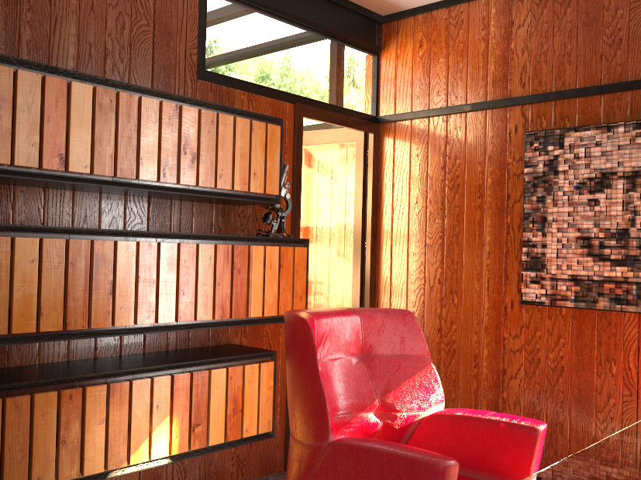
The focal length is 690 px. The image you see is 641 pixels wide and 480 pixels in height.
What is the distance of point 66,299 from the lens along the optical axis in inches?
91.1

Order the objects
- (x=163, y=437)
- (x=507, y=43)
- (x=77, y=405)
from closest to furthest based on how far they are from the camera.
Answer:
1. (x=77, y=405)
2. (x=163, y=437)
3. (x=507, y=43)

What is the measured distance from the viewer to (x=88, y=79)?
7.84 ft

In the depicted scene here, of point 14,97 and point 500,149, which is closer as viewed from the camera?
point 14,97

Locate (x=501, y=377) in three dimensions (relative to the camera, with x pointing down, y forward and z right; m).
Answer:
(0.71, 3.61, 0.94)

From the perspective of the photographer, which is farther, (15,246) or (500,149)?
(500,149)

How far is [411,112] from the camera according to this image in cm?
400

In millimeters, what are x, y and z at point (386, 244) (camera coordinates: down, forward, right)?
(25, 4110, 391)

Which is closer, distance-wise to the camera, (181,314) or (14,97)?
(14,97)

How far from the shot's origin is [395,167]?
409 cm

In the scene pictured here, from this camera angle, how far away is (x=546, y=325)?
3.46 m

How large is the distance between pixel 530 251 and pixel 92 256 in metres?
2.14

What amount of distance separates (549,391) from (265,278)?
5.07ft

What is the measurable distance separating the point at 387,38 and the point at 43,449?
3.01 meters

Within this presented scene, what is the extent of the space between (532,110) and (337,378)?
2003 millimetres

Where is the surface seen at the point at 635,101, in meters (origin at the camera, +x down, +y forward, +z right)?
(-0.64, 3.22, 1.45)

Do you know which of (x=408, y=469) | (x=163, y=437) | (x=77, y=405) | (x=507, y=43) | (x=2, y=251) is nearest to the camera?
(x=408, y=469)

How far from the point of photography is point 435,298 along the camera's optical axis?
12.7 ft

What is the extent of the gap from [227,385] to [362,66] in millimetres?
2146

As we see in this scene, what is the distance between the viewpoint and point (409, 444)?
2266 millimetres

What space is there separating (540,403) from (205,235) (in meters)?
1.90

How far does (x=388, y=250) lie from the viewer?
161 inches

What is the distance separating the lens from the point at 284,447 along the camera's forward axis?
3.57 m
